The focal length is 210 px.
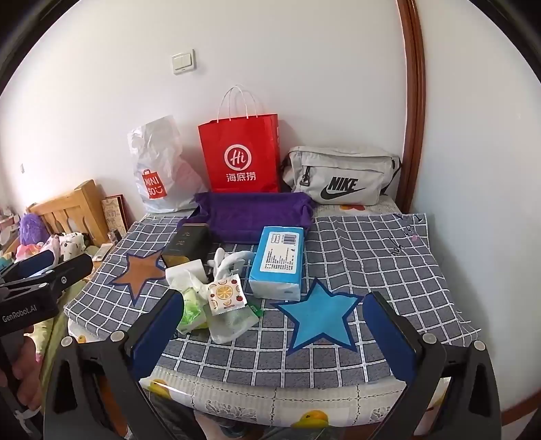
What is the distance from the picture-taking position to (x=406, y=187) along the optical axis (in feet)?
2.271

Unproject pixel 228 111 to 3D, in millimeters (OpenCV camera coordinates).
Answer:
(-146, -375, 652)

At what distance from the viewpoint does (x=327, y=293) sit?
0.375 metres

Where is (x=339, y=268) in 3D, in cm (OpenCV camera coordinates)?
(14.4, 10.1, 41.6)

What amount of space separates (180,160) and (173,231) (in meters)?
0.226

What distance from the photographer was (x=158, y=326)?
0.076 metres

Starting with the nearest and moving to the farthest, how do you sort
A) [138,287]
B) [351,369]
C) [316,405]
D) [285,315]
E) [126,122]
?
[316,405], [351,369], [285,315], [138,287], [126,122]

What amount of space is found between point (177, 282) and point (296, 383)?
0.902ft

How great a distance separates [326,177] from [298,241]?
274mm

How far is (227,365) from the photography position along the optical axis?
0.875 ft

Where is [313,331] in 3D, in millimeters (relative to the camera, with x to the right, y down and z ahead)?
(70, 182, 307)

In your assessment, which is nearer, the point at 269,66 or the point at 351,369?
the point at 351,369

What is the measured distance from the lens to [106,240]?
0.892 meters

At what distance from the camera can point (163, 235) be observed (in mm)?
577

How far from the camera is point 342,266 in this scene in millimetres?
417

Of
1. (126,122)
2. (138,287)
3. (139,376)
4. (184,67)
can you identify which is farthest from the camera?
(126,122)

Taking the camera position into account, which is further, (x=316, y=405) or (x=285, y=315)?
(x=285, y=315)

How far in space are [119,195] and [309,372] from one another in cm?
107.0

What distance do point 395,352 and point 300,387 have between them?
0.251m

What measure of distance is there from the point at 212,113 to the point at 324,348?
2.454ft

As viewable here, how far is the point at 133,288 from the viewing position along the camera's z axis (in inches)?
15.91

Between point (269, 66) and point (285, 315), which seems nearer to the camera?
point (285, 315)

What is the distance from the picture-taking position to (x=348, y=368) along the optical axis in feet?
0.805
